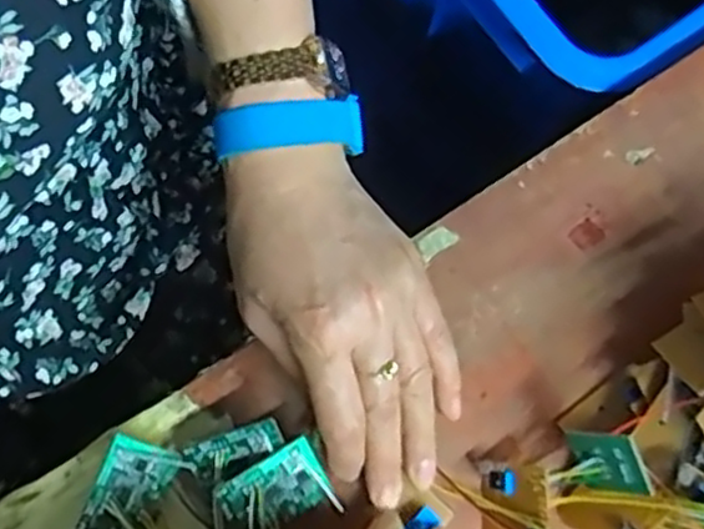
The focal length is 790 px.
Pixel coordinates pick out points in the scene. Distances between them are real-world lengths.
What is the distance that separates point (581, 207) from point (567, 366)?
0.073 meters

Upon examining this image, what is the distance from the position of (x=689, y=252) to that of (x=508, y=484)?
0.136 m

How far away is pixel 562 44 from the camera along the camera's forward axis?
0.402 m

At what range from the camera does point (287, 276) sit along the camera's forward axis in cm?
31.9

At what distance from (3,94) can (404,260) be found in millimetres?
177

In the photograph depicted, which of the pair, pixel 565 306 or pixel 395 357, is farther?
pixel 565 306

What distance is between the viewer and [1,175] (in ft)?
0.787

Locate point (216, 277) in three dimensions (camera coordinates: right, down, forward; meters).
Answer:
(-0.078, 0.005, 0.458)

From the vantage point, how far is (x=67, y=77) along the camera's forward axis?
0.791ft

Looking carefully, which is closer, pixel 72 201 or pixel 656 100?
pixel 72 201

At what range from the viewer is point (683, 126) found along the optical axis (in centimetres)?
38.9

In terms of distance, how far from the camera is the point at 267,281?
0.322m

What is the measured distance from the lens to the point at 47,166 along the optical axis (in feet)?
0.843

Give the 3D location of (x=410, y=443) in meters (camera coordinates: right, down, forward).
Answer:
(0.024, 0.072, 0.353)

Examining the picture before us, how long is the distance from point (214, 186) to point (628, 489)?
10.09 inches

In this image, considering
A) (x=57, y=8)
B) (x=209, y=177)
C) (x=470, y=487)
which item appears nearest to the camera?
(x=57, y=8)

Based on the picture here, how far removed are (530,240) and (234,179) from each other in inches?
5.63

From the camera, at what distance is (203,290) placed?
45.5 cm

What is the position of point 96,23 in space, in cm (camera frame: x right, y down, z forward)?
(-8.2, -7.7, 24.3)

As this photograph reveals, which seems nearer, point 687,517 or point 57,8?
point 57,8

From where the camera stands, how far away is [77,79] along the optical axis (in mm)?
245

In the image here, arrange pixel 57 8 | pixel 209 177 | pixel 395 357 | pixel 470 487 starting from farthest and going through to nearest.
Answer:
pixel 209 177, pixel 470 487, pixel 395 357, pixel 57 8

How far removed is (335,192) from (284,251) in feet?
0.124
